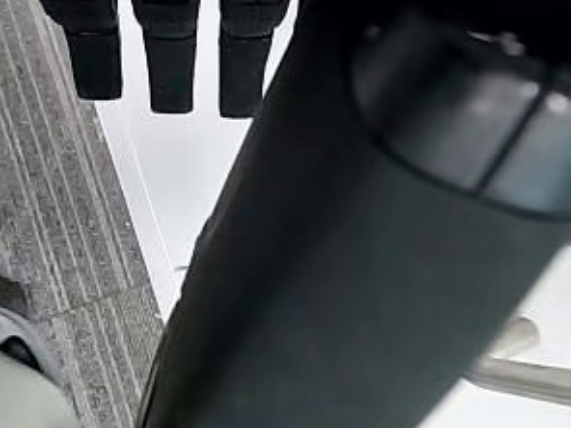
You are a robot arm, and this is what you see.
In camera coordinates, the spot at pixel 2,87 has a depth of 24 in.
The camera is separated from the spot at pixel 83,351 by 25 in.
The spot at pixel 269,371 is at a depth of 3 in.
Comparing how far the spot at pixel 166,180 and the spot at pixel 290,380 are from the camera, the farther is the spot at pixel 166,180.
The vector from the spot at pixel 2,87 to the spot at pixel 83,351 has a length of 12 in.
